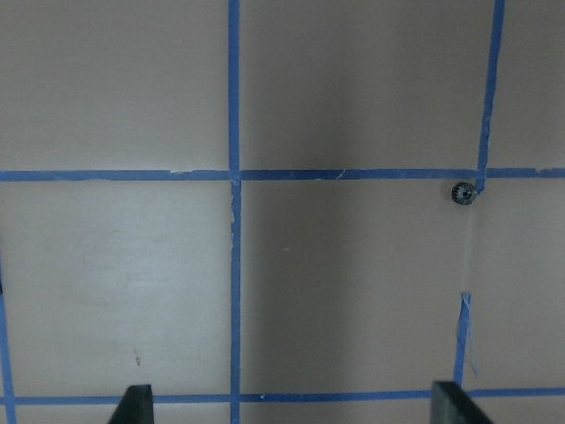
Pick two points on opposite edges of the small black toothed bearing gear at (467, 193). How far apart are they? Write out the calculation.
Real size ~ 2.4 cm
Edge pixels: (451, 193), (477, 193)
Apparent size = 477 - 451 = 26 px
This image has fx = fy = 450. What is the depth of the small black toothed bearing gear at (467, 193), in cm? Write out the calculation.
Depth = focal length * real size / apparent size = 450 * 2.4 / 26 = 41.5 cm
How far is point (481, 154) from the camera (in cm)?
44.3
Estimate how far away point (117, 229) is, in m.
0.45
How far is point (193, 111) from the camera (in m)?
0.43
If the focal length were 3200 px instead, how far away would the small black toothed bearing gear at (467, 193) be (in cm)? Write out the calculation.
Depth = focal length * real size / apparent size = 3200 * 2.4 / 26 = 295.4 cm
